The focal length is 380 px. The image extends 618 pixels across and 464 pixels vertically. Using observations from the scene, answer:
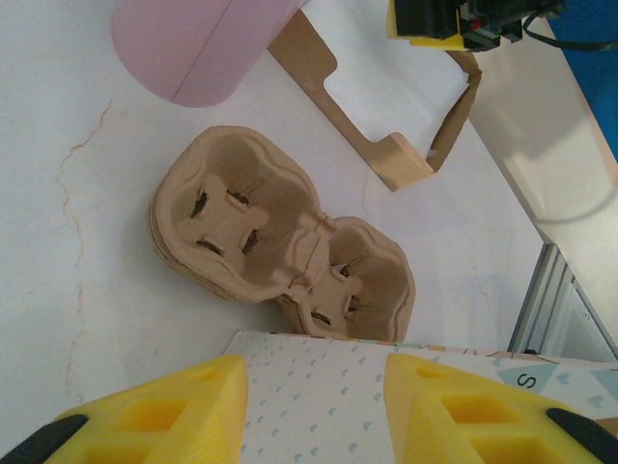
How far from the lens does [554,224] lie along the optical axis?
24.33 inches

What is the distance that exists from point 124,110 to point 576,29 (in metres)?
0.51

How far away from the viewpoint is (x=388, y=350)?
0.527ft

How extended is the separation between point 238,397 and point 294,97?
0.33 m

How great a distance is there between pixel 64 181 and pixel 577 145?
0.61 meters

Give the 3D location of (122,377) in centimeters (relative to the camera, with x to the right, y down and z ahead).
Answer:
(-12.0, 9.3, 24.1)

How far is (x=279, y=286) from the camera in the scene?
0.25 m

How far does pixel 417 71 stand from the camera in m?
0.45

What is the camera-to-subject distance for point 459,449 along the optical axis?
2.13 inches

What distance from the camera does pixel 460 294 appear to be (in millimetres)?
458

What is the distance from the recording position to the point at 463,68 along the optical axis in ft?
1.60

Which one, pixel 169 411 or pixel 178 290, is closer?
pixel 169 411

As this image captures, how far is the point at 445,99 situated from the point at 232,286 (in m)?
0.38

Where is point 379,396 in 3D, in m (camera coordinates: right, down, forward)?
(0.027, 0.063, 0.144)

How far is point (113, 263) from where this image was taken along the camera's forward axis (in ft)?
0.82

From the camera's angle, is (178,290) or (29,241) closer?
(29,241)

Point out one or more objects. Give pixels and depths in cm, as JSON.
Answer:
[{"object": "cardboard tray", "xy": [401, 162], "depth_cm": 38.5}, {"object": "nested pulp carriers", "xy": [232, 217], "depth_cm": 28.2}]

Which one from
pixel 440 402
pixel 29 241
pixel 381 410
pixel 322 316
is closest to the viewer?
pixel 440 402
